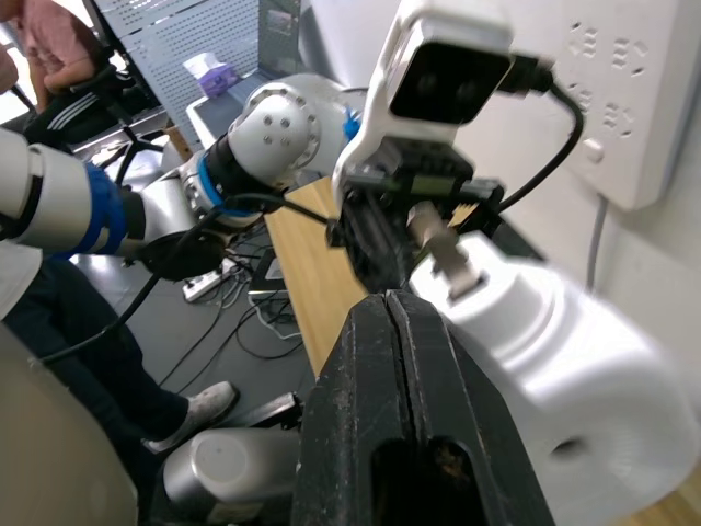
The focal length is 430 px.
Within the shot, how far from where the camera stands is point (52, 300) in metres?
0.794

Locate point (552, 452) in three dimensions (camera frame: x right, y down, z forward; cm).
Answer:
(4.4, 4.2, 9.3)

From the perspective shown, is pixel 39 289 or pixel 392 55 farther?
pixel 39 289

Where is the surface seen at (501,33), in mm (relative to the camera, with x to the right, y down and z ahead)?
(57, -88, 164)

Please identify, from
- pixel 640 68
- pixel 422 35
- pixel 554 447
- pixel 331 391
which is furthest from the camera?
pixel 640 68

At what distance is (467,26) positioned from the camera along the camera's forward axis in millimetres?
160

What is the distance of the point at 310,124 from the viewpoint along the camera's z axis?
0.284 metres

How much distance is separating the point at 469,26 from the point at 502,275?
11.5 cm

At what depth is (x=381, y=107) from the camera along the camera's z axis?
0.183m

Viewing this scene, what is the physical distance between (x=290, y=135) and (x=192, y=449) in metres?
0.336

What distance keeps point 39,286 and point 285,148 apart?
2.418 feet

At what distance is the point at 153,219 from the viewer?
1.035ft

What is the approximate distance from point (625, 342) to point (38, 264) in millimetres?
939

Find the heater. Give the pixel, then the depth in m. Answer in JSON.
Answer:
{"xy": [548, 350], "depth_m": 0.084}

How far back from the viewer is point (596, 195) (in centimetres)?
34.6

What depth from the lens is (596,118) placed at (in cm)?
27.0

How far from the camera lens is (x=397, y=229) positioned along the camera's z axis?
170mm

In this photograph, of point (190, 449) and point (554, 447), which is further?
point (190, 449)
